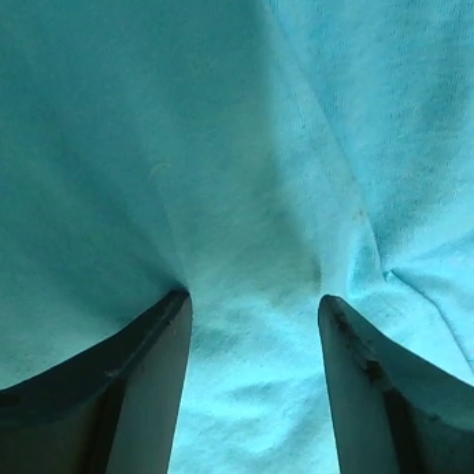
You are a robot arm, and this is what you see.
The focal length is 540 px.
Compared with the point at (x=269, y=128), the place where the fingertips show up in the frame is lower.
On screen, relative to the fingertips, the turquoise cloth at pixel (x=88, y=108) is higher.
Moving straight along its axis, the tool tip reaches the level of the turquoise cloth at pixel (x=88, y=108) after 0.6 centimeters.
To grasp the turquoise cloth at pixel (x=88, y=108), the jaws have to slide left.
